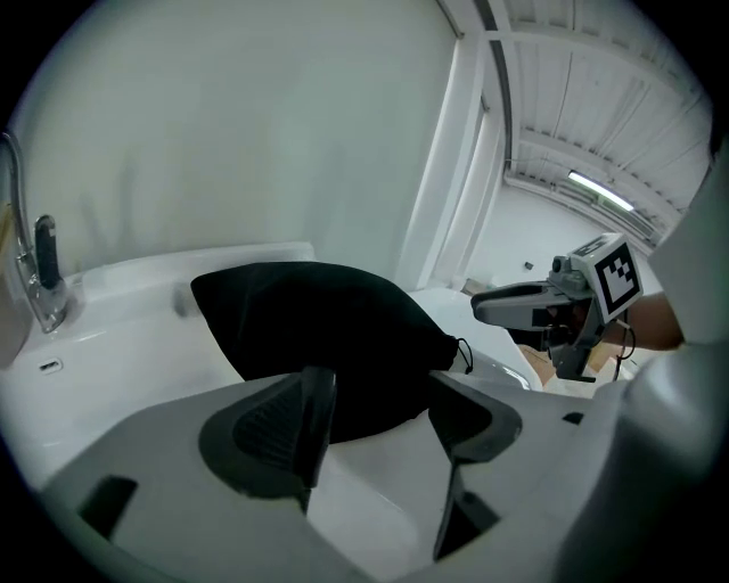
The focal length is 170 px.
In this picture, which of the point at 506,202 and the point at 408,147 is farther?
the point at 506,202

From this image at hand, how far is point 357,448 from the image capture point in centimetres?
11.2

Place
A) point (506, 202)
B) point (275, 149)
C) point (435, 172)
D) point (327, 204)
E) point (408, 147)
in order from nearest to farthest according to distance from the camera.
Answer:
point (275, 149) < point (327, 204) < point (408, 147) < point (435, 172) < point (506, 202)

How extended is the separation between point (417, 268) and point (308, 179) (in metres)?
0.849

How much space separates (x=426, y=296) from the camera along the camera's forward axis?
1.050 metres

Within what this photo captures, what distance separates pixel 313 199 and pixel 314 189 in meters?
0.032

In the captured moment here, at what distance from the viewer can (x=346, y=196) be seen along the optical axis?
0.577 m

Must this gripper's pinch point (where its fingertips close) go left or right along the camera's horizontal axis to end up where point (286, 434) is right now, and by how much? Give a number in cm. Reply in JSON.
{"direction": "left", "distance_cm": 4.6}

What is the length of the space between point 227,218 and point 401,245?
0.908m

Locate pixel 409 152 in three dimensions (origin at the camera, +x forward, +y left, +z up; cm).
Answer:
(70.2, -22.2, 68.6)

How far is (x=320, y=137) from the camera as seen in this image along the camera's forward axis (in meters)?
0.400

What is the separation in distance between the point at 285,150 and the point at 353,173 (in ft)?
0.863

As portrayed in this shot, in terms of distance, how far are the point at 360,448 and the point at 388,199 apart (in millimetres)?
863

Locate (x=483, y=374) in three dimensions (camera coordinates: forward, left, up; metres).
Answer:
(0.188, -0.157, -0.111)

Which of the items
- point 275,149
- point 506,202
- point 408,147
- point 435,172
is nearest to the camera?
point 275,149

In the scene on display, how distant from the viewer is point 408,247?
107.8cm

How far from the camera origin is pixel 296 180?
1.383 feet

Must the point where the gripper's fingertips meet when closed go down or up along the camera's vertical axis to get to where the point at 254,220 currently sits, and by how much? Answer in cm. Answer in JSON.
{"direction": "up", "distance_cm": 23.7}

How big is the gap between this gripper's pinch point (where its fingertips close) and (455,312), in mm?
927

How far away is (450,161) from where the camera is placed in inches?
32.04

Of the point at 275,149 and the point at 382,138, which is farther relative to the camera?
the point at 382,138

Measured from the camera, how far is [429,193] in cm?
92.3

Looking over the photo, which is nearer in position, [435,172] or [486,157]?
[435,172]

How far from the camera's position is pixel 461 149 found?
771 mm

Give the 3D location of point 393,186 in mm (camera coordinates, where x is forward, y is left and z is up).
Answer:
(736, -137, 495)

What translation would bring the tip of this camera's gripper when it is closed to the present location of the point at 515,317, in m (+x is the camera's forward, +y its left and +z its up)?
(0.038, -0.153, 0.025)

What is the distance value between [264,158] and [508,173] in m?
4.705
